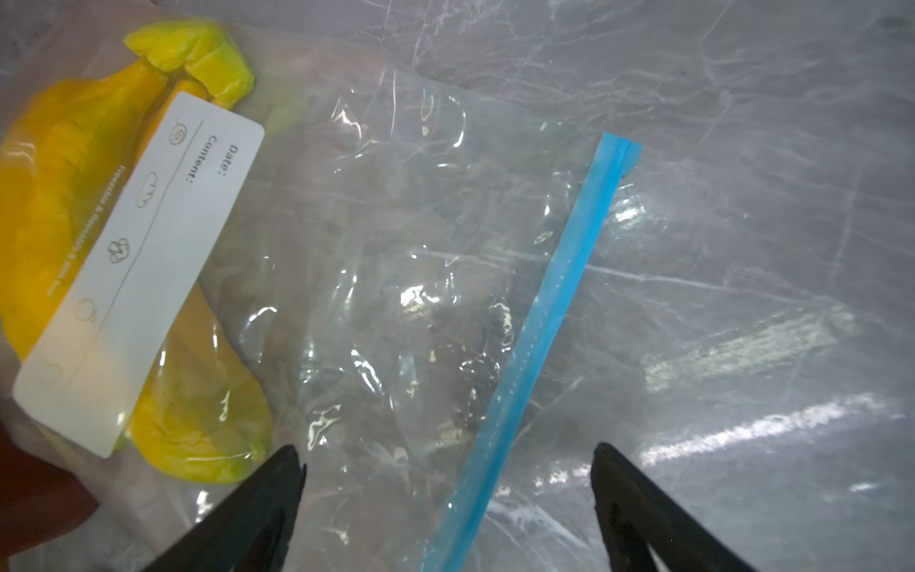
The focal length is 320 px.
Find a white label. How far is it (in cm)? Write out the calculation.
Pixel: (81, 378)
Edges: (93, 247), (187, 294)
Size in pixels = sqrt((187 - 93)**2 + (294 - 247)**2) = 105 px
Real size ~ 4.7 cm
Distance = focal length * real size / size in pixels = 320 * 4.7 / 105 = 14.3 cm
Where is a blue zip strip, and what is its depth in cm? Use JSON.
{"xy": [617, 151], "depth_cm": 12.7}
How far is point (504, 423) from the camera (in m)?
0.138
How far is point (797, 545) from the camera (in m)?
0.108
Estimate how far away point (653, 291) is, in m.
0.122
